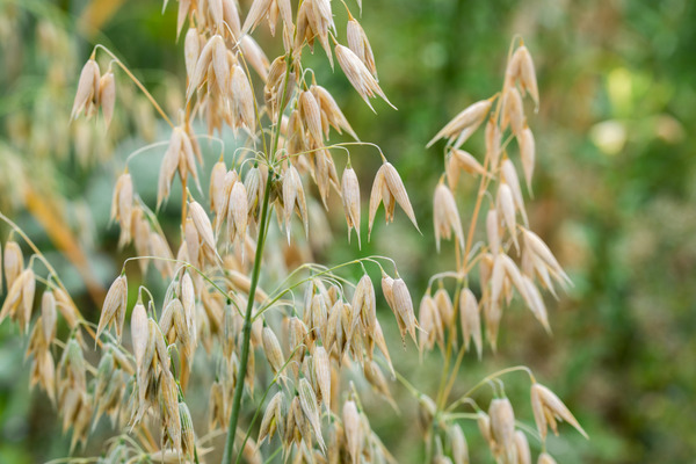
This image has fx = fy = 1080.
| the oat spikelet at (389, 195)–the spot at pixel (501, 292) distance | 6.5 cm |
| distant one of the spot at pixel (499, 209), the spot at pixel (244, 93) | the spot at pixel (499, 209) |
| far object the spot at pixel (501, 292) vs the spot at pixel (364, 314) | the spot at pixel (501, 292) |
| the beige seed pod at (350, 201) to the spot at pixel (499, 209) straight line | 6.9 cm |
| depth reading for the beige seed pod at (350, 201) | 32.4 cm |
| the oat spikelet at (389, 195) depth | 33.3 cm |
